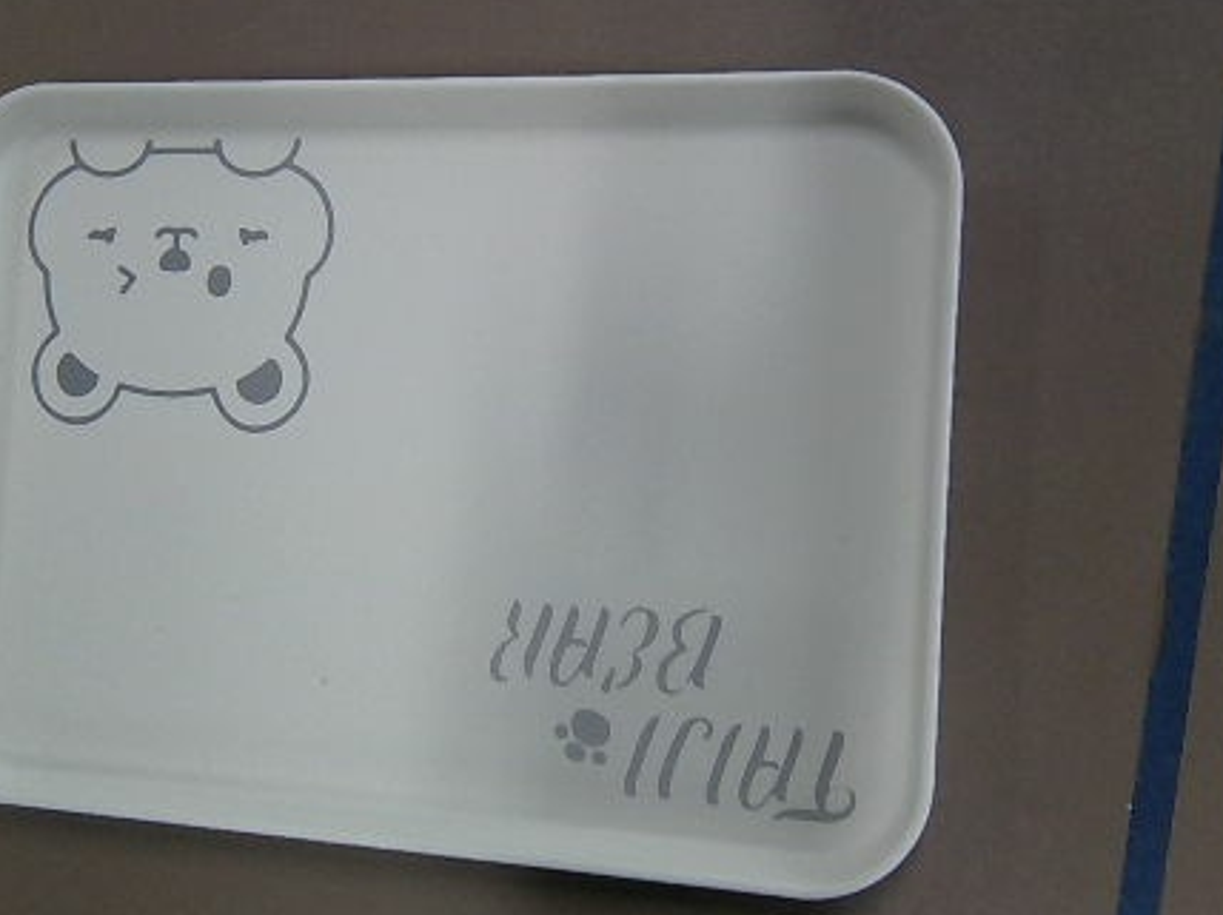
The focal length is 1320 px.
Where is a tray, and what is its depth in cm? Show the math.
Pixel: (440, 463)
Edge pixels: (417, 850), (452, 81)
Span in the image = √((452 - 417)² + (850 - 81)²) = 770 px
Real span ≈ 22.4 cm
Depth = focal length · real span / span in the image = 1320 · 22.4 / 770 = 38.4 cm
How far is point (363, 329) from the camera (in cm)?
39.5
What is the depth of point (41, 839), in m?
0.408
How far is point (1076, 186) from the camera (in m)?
0.354
